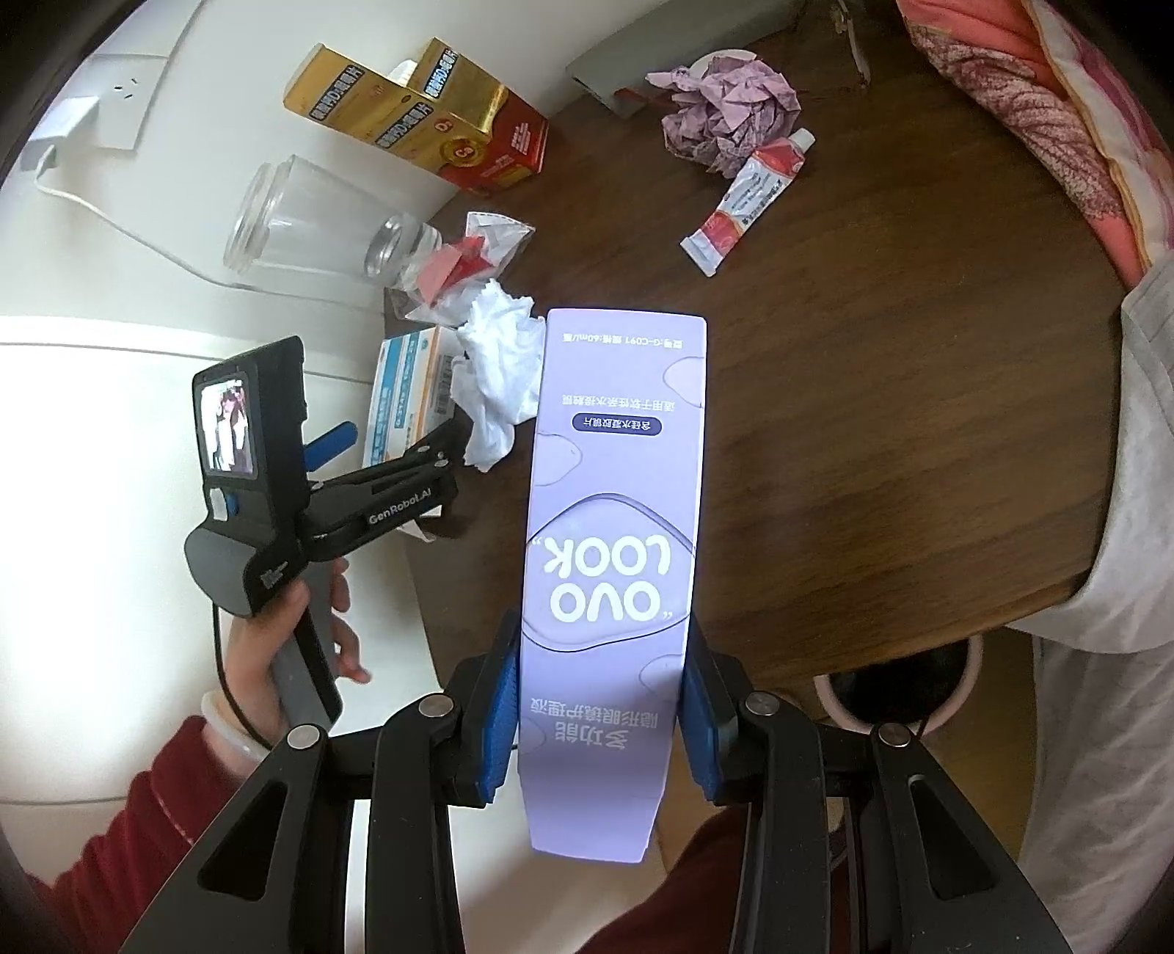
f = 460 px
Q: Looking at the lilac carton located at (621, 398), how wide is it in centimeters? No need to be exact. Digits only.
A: 3
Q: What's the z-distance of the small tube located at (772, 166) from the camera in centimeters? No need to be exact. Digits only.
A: 15
